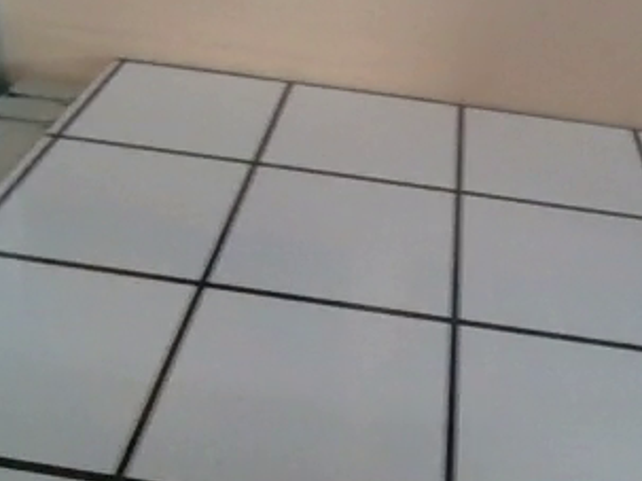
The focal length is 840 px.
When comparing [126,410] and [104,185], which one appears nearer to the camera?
[126,410]

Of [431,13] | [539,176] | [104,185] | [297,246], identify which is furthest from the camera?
[431,13]

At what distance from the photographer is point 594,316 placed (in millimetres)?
332

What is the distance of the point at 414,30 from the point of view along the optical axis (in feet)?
1.54

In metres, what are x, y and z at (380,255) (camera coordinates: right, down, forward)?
(0.025, 0.007, 0.356)

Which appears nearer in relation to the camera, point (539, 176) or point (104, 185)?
point (104, 185)

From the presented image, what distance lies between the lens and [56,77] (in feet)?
1.69

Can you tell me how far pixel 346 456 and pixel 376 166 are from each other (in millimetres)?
191

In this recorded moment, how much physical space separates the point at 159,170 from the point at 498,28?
7.89 inches

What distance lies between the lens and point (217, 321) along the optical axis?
12.35 inches

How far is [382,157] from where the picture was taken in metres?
0.43

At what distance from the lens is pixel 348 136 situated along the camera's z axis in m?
0.45

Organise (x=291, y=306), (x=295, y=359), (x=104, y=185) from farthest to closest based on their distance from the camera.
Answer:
1. (x=104, y=185)
2. (x=291, y=306)
3. (x=295, y=359)

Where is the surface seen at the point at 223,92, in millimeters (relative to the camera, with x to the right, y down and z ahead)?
(-54, -82, 477)

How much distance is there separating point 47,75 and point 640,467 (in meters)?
0.41

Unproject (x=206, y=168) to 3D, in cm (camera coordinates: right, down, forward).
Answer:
(-5.4, -3.4, 40.7)

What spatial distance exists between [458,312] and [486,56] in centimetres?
19.7

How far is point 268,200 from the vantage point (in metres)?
0.39

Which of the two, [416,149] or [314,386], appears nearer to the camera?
[314,386]

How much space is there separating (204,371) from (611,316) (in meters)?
0.16

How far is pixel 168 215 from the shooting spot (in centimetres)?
37.1

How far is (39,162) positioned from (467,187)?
20.4 centimetres

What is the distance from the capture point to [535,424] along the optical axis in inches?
11.00
